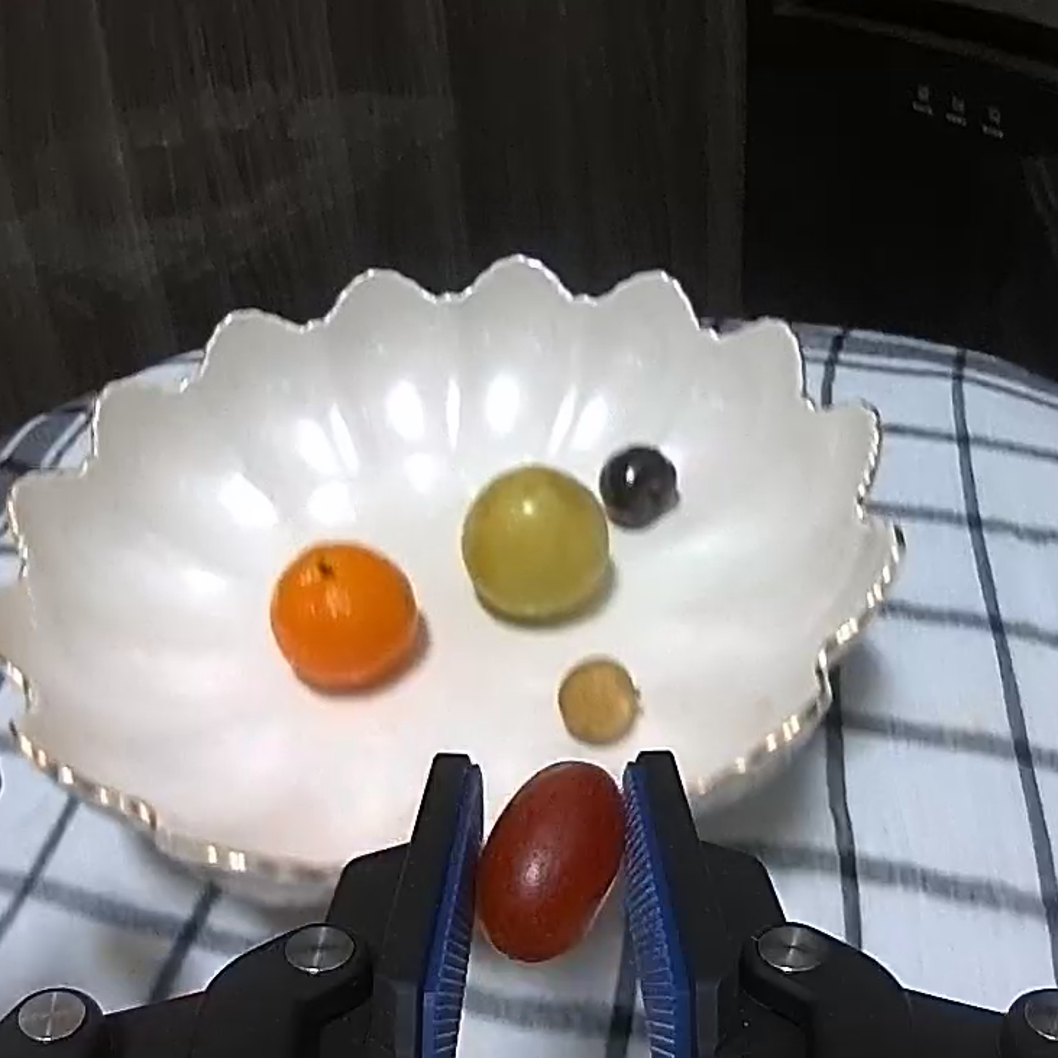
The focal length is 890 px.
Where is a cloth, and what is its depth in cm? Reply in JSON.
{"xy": [1055, 779], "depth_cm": 22.9}
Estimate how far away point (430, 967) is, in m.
0.08
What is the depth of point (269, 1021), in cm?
6.8
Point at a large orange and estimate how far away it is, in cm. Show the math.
Pixel: (339, 602)
Endpoints: (310, 547), (377, 682)
Size in pixels = sqrt((377 - 310)**2 + (682 - 547)**2) = 151 px
Physical size ~ 4.6 cm
Depth = focal length * physical size / size in pixels = 890 * 4.6 / 151 = 27.1 cm
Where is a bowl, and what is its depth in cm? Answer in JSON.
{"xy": [364, 420], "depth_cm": 36.8}
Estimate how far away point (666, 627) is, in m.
0.29
